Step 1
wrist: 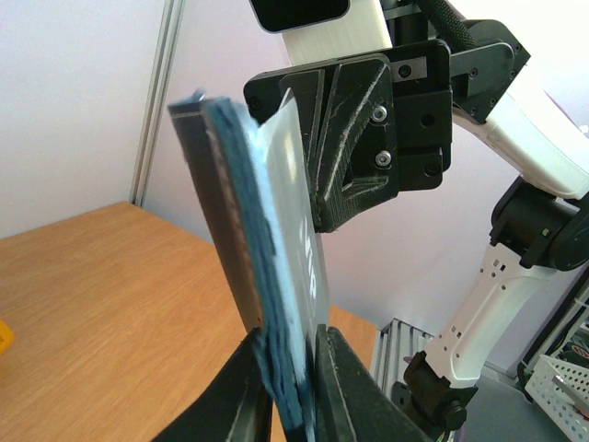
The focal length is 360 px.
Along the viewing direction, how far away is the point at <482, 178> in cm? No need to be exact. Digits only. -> 70
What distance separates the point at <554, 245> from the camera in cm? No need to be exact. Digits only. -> 37
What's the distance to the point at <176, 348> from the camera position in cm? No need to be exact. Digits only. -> 56
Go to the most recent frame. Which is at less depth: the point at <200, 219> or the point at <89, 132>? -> point at <89, 132>
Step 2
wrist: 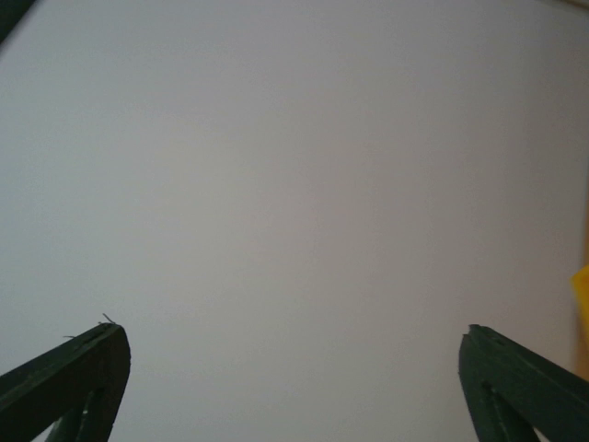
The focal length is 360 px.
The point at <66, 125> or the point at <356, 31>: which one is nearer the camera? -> point at <66, 125>
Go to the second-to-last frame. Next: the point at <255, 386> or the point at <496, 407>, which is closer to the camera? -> point at <255, 386>
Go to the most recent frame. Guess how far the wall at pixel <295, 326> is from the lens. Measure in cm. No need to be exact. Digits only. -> 48
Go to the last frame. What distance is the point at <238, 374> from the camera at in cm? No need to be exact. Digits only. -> 45
